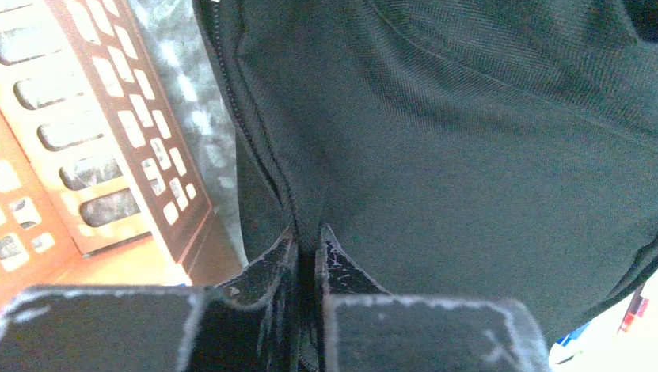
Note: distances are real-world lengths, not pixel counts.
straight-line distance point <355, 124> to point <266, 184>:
63 mm
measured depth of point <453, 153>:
208 mm
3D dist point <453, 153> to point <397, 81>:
56 mm
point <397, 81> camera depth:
191 mm
